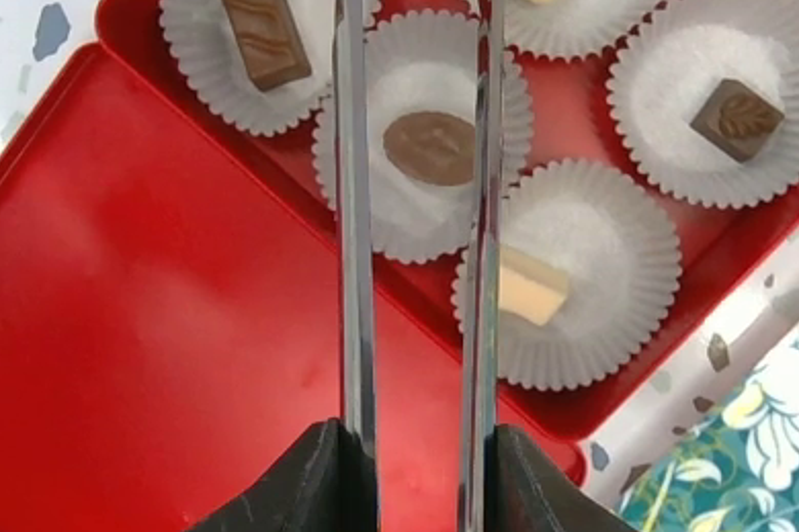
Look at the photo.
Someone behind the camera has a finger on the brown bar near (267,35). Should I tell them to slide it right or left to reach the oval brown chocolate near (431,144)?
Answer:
right
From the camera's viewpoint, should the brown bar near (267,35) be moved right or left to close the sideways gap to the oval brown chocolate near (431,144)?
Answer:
right
